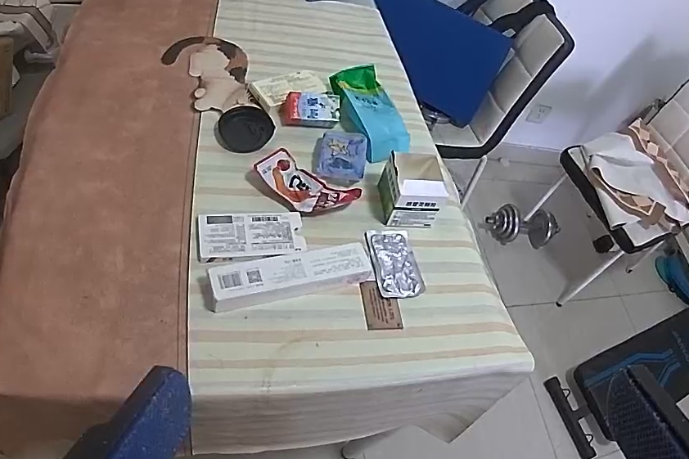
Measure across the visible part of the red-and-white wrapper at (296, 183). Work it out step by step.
True size ≈ 15.3 cm
Edges: (256, 162), (343, 208)
Apparent size = √((343 - 256)² + (208 - 162)²) = 98 px
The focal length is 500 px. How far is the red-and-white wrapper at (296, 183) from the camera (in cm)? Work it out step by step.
Depth = focal length × true size / apparent size = 500 × 15.3 / 98 = 78.1 cm
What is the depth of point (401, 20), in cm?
142.2
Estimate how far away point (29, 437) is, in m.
0.502
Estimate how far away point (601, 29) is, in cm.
172.6
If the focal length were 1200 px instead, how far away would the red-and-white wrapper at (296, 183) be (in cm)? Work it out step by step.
Depth = focal length × true size / apparent size = 1200 × 15.3 / 98 = 187.3 cm
